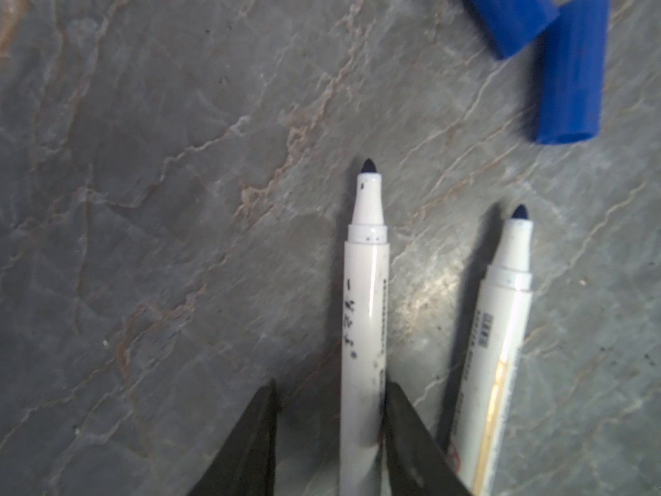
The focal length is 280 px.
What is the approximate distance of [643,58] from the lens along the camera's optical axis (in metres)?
0.09

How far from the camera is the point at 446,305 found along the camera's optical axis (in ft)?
0.31

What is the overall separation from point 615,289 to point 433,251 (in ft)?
0.20

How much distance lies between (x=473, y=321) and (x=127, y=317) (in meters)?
0.12

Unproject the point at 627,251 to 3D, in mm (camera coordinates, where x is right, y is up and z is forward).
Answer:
(98, -1, 94)

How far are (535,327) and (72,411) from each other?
0.16 metres

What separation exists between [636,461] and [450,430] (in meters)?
0.07

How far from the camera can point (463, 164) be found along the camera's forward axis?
9.0cm

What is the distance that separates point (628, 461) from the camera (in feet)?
0.34

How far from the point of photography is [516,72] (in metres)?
0.09

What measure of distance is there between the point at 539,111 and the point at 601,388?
9.1cm

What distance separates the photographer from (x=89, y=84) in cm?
8.6

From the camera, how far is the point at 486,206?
3.61 inches

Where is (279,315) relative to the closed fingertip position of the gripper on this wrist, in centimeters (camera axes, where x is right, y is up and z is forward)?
(-1.4, 2.8, 0.0)

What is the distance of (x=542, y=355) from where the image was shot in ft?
0.32

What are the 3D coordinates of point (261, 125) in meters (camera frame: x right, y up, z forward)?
(-0.022, 0.037, 0.088)

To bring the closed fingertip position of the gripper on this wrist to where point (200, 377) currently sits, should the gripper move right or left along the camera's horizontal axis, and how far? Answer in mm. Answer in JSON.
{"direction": "left", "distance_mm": 42}

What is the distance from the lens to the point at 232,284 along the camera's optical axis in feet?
0.31

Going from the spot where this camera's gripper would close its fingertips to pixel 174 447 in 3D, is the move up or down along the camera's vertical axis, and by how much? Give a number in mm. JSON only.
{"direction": "down", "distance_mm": 18}

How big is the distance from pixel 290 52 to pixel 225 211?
0.05m

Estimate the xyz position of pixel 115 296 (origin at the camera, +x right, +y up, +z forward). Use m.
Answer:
(-0.074, -0.016, 0.094)

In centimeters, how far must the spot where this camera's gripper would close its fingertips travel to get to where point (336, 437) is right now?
1.5
